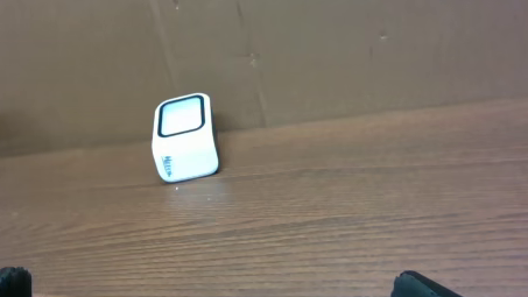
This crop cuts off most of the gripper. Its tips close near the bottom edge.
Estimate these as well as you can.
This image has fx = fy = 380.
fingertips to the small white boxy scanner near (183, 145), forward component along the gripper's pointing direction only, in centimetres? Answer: 41.3
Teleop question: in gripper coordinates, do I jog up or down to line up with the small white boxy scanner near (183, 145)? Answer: down
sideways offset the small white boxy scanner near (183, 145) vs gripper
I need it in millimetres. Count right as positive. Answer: -43
